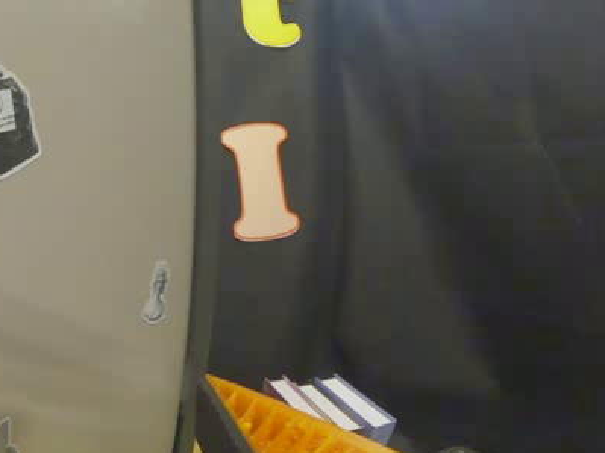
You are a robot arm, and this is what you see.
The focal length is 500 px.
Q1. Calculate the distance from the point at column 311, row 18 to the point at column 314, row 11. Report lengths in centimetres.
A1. 3.4

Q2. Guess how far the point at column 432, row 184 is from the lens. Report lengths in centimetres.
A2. 114.0

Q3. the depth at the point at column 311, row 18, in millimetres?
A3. 1281

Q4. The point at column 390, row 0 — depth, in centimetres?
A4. 120.3

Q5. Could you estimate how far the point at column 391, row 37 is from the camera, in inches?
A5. 47.6

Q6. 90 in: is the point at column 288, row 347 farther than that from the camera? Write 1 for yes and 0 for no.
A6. 0

